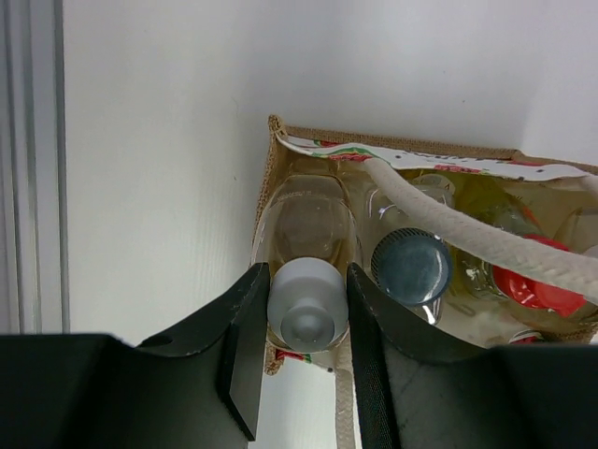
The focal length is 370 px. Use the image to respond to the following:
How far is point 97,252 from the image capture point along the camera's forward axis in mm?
349

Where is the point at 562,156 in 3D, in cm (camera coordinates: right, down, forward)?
(23.2, -6.1, 32.3)

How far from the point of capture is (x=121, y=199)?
339mm

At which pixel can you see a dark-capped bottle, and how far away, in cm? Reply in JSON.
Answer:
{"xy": [411, 267], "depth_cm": 16.0}

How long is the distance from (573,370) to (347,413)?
190 mm

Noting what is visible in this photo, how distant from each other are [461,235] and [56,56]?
376 millimetres

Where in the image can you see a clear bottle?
[307, 220]

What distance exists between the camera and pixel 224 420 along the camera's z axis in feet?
0.248

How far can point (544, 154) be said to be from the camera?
32.3 centimetres

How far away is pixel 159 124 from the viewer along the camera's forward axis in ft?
1.068

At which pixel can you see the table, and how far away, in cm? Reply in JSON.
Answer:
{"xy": [160, 140], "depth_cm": 32.8}

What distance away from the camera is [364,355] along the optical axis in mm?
95

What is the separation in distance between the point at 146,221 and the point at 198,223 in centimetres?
5.0

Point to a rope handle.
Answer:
(467, 225)

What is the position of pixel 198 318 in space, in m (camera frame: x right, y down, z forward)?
(-0.026, 0.023, 0.090)

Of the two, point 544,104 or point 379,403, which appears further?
point 544,104

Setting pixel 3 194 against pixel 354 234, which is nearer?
pixel 354 234

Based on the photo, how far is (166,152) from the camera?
0.330 m

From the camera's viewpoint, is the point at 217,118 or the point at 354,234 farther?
the point at 217,118

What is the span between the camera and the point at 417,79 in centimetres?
31.4

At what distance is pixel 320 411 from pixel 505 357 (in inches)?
15.25
